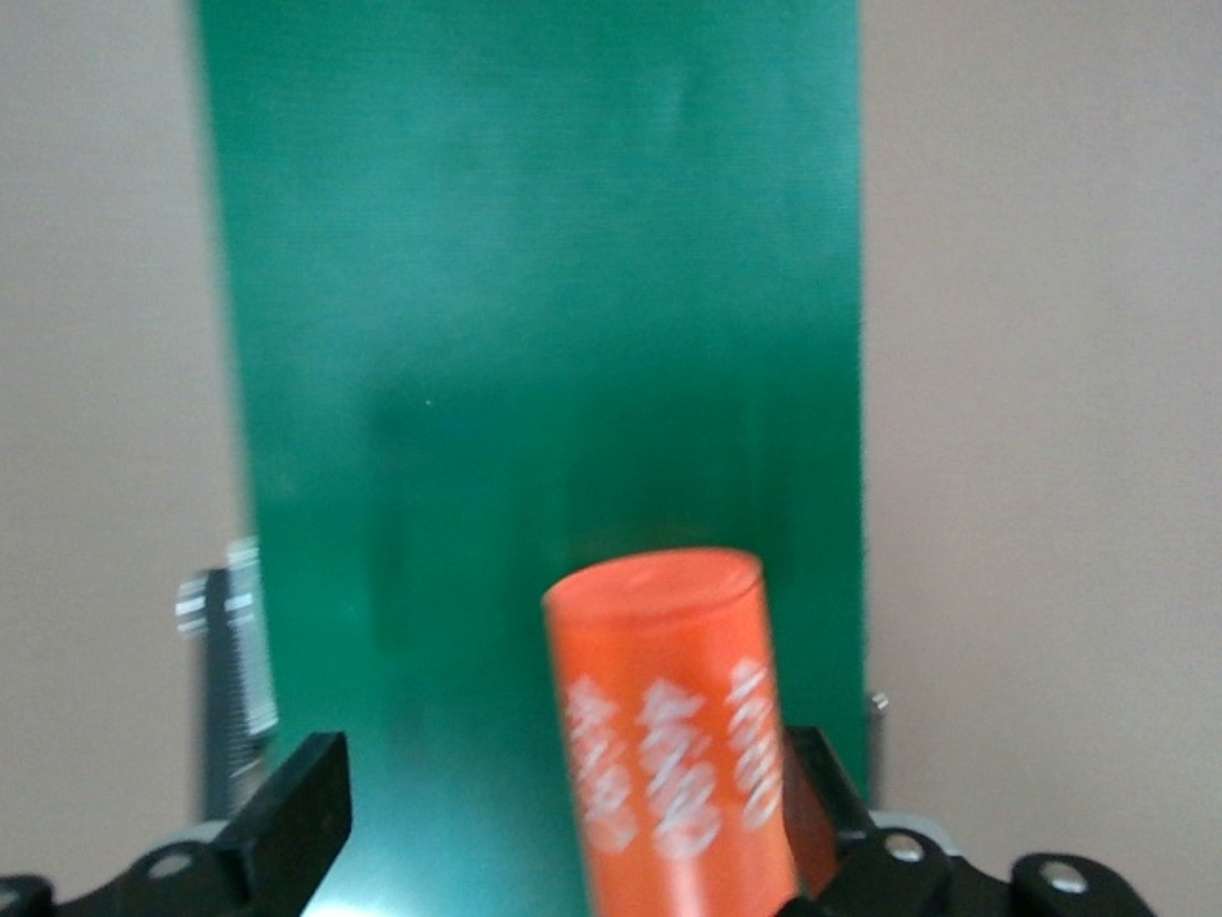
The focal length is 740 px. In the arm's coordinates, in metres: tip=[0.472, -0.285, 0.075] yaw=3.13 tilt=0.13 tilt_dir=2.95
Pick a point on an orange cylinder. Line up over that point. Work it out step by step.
Orange cylinder: at (669, 726)
Where the gripper would land: (570, 746)
Gap right in the image ≈ 0.019 m
Gap up in the image ≈ 0.011 m
Image right, in the arm's axes = (cos(yaw), sin(yaw)) = (cos(3.13), sin(3.13)) = (-1.000, 0.012)
Image up, in the arm's axes = (-sin(yaw), cos(yaw)) = (-0.012, -1.000)
Move = gap right × image right + gap up × image up = 0.019 × (-1.000, 0.012) + 0.011 × (-0.012, -1.000) = (-0.019, -0.011) m
Goal = tip + move = (0.472, -0.285) + (-0.019, -0.011) = (0.453, -0.296) m
Distance to move = √((-0.019)² + (-0.011)²) = 0.022 m
Lined up before the move (within 0.02 m)? 0.022 ≥ 0.02, so no
